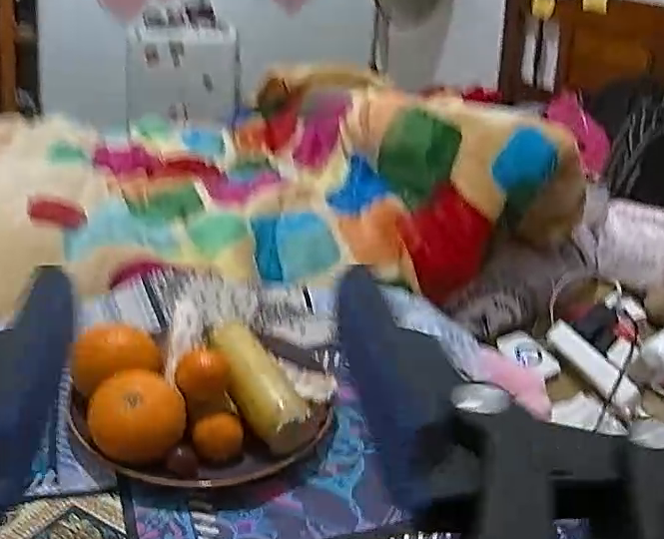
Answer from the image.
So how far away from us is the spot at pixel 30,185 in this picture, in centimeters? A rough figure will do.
82 cm
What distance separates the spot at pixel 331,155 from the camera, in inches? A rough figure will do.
42 in
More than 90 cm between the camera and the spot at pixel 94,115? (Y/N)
Y
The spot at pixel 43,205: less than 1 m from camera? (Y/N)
Y
